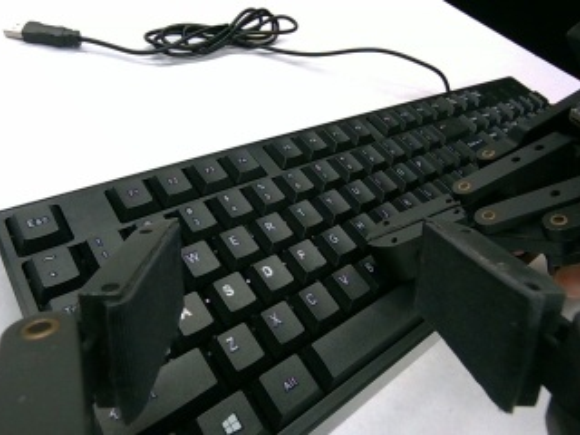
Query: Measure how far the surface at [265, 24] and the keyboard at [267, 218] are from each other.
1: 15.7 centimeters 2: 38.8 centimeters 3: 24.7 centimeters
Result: 3: 24.7 centimeters
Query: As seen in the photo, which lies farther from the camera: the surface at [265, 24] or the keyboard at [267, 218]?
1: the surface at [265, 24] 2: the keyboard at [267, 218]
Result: 1: the surface at [265, 24]
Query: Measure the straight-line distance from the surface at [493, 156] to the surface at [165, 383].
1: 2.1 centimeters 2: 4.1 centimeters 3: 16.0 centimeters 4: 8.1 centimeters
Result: 3: 16.0 centimeters
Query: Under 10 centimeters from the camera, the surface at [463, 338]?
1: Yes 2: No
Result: 1: Yes
